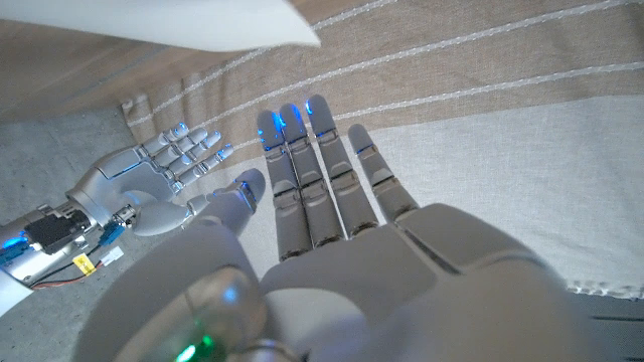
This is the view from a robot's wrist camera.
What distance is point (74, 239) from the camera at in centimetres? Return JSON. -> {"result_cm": 24}
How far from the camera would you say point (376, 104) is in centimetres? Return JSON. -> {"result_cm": 61}
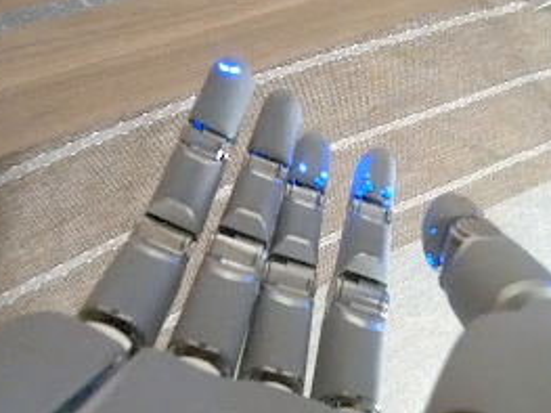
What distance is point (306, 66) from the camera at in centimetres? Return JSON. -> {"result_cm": 66}
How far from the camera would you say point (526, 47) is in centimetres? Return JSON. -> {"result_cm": 78}
